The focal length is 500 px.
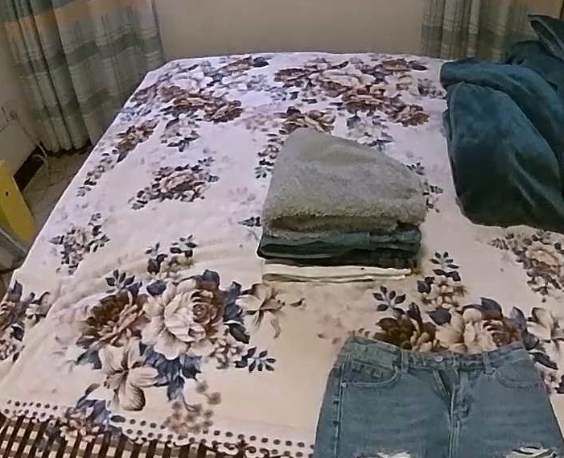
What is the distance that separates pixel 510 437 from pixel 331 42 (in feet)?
5.241

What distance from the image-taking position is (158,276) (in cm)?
94.1

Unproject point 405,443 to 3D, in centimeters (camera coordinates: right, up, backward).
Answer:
(17.6, -30.1, -64.7)

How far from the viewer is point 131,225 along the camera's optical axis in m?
1.065

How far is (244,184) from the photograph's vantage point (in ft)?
3.663

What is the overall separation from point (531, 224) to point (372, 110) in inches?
20.80

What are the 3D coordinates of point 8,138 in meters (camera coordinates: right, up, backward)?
(-1.204, 0.445, -1.959)

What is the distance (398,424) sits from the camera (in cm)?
67.0

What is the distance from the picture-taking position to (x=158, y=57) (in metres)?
1.921

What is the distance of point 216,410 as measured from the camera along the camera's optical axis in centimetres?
71.3

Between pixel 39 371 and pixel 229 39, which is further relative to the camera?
pixel 229 39

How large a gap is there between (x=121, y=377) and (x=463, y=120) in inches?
33.36

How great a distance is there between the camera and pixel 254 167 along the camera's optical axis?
3.816 ft

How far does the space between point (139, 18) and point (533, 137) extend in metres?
1.545

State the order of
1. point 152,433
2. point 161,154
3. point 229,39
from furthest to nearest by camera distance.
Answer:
point 229,39, point 161,154, point 152,433

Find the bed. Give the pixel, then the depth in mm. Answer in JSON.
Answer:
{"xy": [173, 228], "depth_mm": 1037}

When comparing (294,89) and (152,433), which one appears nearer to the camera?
(152,433)

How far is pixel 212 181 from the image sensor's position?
1.140 metres
